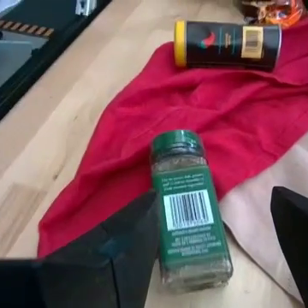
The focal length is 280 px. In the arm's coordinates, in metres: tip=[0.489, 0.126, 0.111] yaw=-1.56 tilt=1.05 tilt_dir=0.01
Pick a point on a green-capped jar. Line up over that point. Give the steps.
Green-capped jar: at (188, 212)
Spot straight below the gripper: (209, 256)
Error right in the image ~ -0.012 m
Error up in the image ~ 0.026 m
Image right, in the arm's axes = (cos(yaw), sin(yaw)) = (cos(-1.56), sin(-1.56)) = (0.011, -1.000)
Image up, in the arm's axes = (-sin(yaw), cos(yaw)) = (1.000, 0.011)
Move = error right * image right + error up * image up = -0.012 * (0.011, -1.000) + 0.026 * (1.000, 0.011) = (0.026, 0.012) m
Goal = tip + move = (0.489, 0.126) + (0.026, 0.012) = (0.515, 0.138) m
Distance to move = sqrt(0.026**2 + 0.012**2) = 0.029 m
Already lined up (within 0.02 m)? 0.029 >= 0.02, so no
